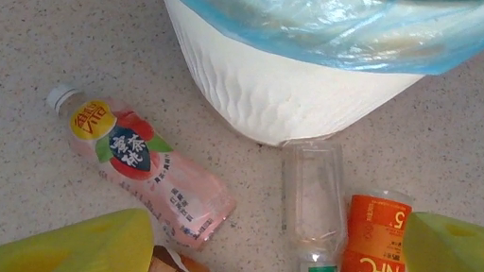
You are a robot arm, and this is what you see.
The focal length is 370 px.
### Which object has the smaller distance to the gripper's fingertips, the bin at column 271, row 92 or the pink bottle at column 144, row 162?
the bin

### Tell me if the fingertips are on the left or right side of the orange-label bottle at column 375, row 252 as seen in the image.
left

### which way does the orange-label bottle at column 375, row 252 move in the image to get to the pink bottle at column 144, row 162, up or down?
up

